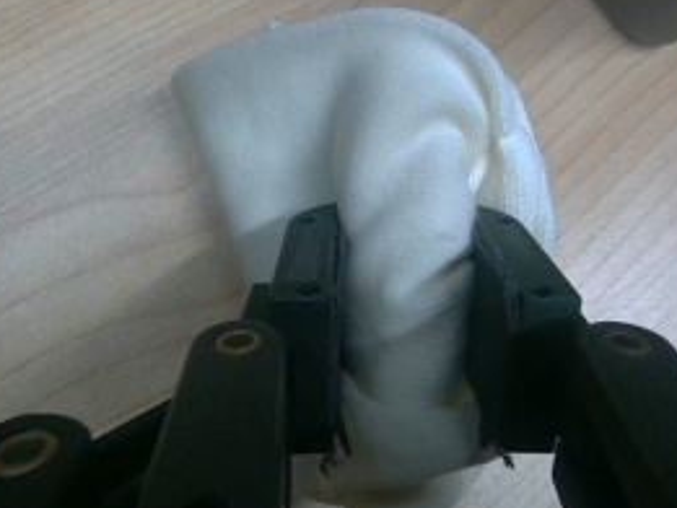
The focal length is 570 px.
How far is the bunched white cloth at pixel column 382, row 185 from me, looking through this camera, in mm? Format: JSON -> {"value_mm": 93}
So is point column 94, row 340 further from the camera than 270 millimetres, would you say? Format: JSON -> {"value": false}
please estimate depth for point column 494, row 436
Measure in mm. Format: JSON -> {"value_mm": 82}
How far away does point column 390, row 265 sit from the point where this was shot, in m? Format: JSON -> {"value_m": 0.091}
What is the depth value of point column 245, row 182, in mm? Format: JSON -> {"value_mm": 101}
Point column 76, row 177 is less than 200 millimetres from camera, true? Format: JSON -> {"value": true}
